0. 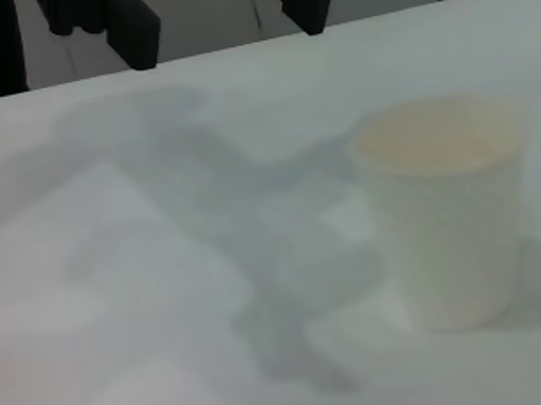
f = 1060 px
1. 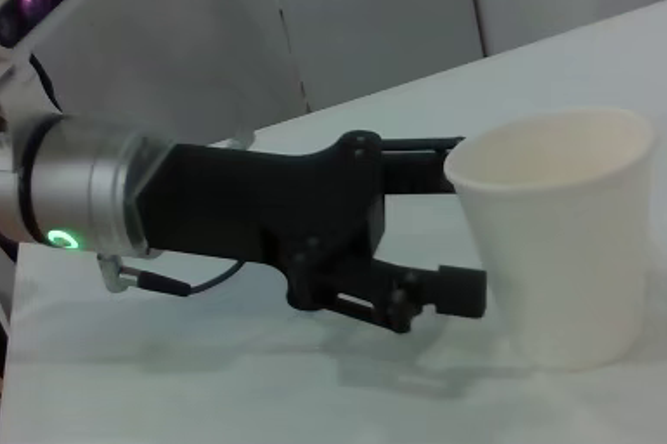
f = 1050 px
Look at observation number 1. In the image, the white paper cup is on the right.
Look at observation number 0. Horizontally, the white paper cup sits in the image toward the right.
